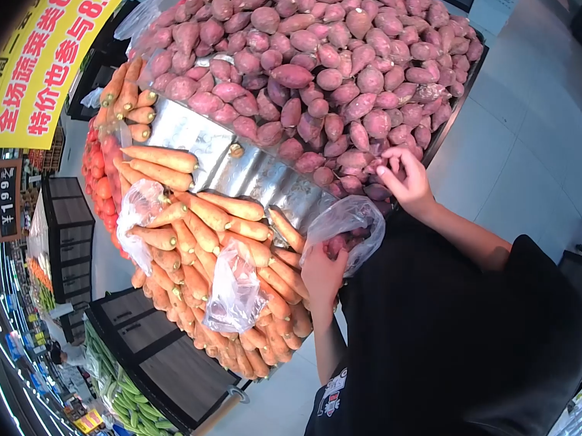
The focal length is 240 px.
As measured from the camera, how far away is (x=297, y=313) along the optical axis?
634 mm

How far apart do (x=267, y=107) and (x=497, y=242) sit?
535 millimetres

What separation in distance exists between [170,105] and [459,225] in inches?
26.98

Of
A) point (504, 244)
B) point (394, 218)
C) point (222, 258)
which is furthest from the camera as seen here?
point (394, 218)

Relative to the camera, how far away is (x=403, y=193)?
377 mm

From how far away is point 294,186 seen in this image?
61.7cm

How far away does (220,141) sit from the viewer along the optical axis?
0.53 m

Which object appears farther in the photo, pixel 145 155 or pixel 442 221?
pixel 145 155

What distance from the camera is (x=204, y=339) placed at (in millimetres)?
677

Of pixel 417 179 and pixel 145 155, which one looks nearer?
pixel 417 179

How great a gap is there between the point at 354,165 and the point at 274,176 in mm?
204

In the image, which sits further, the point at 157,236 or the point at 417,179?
the point at 157,236

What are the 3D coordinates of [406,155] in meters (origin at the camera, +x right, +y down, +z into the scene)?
(0.194, -0.110, 0.359)

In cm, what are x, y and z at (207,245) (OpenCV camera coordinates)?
(-20.1, 6.3, 53.9)

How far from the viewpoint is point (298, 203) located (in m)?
0.62

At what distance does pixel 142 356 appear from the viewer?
4.742 ft

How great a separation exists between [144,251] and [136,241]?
43 mm

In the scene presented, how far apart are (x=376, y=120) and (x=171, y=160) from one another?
46.6 centimetres

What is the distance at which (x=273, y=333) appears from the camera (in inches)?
25.83

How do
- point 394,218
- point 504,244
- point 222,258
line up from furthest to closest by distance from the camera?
point 394,218 > point 222,258 > point 504,244

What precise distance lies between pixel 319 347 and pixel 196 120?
58.9 centimetres

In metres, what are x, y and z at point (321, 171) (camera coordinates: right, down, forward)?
(0.067, -0.106, 0.527)

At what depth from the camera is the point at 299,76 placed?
387 mm
